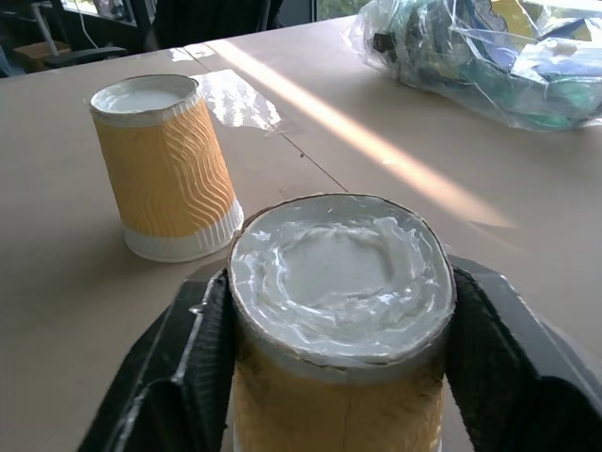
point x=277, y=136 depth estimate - 32.5 cm
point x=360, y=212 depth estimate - 9.9 cm
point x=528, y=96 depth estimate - 29.3 cm
